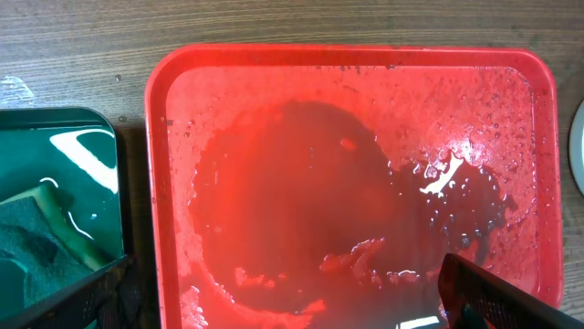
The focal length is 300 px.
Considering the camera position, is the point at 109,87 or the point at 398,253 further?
the point at 398,253

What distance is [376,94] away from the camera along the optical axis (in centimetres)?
28.9

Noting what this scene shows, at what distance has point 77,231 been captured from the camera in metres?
0.24

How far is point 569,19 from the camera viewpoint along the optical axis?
33.5 centimetres

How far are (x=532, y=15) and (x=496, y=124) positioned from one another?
0.436ft

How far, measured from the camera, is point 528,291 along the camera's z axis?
1.067 feet

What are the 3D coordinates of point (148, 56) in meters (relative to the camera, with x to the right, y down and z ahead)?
(-0.125, -0.094, 0.254)

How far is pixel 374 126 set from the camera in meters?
0.29

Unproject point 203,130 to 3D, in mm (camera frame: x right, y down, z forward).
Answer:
(-78, -31, 260)

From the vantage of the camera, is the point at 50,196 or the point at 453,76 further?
the point at 453,76

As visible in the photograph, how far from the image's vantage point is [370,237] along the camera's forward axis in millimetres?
290

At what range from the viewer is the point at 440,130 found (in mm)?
302

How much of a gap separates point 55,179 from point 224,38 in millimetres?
184

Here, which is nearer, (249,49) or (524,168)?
(249,49)

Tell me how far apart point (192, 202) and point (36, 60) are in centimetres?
17.0

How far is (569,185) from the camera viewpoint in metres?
0.34

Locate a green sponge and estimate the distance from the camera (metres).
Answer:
(36, 248), 0.236 metres

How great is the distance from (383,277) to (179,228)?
20.1 centimetres
